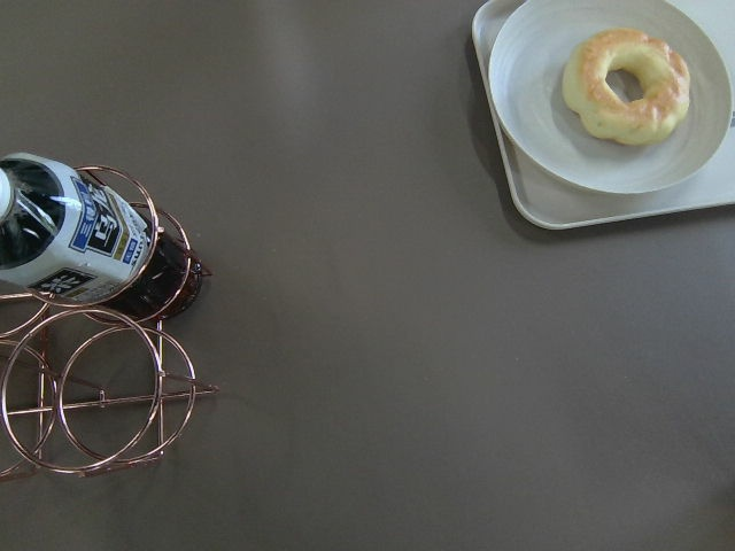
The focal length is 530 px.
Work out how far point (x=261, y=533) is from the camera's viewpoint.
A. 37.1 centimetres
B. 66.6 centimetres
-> A
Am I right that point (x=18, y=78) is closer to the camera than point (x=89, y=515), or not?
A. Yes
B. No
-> B
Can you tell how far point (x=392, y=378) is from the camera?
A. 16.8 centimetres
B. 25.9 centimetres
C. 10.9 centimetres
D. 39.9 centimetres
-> D
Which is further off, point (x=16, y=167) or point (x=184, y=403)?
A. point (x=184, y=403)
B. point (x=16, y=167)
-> A
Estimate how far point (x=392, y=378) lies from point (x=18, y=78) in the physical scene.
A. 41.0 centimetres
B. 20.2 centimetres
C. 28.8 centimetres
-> A
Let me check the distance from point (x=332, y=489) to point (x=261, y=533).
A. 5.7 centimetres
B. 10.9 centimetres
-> A
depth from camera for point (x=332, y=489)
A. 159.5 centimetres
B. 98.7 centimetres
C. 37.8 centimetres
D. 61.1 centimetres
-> C
